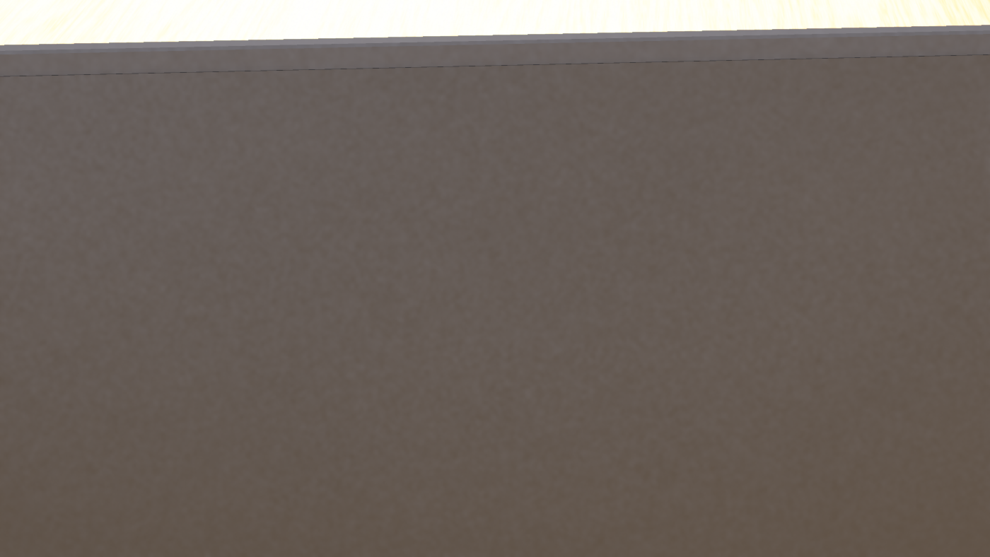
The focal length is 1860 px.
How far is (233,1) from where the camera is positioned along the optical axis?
214.8cm

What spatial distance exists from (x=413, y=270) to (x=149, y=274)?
9.8 centimetres

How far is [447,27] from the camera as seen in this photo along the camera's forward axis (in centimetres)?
208.4

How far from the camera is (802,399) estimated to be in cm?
74.7

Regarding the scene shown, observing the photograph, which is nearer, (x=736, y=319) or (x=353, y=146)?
(x=353, y=146)

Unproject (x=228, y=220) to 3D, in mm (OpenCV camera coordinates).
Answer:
(-98, -21, 683)

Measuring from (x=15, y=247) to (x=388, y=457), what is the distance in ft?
0.548

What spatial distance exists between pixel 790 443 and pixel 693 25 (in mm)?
1399

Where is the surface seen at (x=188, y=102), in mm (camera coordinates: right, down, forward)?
(-109, -62, 660)

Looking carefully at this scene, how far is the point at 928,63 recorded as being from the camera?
26.95 inches

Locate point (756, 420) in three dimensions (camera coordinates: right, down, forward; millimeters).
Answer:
(105, 57, 749)

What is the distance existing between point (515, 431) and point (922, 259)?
17.3 centimetres

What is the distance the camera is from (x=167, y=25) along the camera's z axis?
81.60 inches

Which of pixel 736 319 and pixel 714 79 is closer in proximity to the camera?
pixel 714 79

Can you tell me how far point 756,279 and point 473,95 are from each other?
13.7 centimetres

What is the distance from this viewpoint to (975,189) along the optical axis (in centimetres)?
71.1

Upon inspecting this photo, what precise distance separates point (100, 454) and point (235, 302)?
0.085 metres

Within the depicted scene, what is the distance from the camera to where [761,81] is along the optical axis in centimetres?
68.0

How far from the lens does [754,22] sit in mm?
2118

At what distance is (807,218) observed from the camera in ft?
2.325
